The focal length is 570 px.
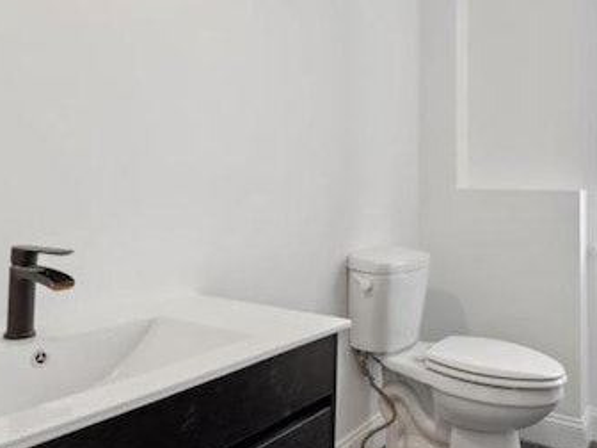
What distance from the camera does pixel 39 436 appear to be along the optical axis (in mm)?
756

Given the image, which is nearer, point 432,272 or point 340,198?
point 340,198

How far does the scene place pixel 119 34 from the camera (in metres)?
1.40

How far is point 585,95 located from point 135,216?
193 centimetres

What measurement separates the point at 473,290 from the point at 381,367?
57cm

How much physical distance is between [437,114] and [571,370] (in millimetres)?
1238

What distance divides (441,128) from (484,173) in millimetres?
299

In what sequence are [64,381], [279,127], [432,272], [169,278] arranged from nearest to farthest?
[64,381]
[169,278]
[279,127]
[432,272]

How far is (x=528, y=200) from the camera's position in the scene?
236 centimetres

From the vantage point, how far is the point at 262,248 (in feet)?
5.99

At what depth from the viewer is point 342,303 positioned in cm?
219

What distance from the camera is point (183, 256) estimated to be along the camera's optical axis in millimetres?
1581

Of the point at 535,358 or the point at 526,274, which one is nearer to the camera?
the point at 535,358

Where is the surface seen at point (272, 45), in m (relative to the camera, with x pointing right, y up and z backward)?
(-0.08, 0.58, -1.82)

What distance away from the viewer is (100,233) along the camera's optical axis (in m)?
1.39

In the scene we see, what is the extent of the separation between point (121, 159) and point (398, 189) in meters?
1.39

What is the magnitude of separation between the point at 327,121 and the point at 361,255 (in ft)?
1.71

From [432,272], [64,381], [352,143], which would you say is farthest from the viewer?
[432,272]

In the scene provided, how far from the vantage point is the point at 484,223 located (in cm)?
247

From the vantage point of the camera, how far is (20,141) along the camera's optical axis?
1.24 meters

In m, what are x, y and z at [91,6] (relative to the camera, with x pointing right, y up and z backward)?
(-0.47, 0.50, -1.34)

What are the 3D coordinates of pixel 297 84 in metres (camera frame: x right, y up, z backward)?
(0.00, 0.48, -1.93)

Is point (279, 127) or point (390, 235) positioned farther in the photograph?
point (390, 235)
